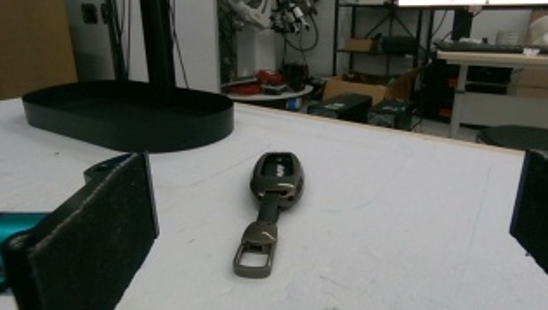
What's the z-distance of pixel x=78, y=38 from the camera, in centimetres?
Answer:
217.3 cm, roughly.
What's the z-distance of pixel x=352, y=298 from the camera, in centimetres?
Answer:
18.3 cm, roughly.
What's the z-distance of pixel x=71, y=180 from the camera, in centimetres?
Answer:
31.9 cm, roughly.
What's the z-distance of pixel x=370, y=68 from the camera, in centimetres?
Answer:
337.7 cm, roughly.
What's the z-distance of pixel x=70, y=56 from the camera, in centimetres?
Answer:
190.0 cm, roughly.
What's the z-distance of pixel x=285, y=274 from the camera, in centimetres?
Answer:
20.2 cm, roughly.
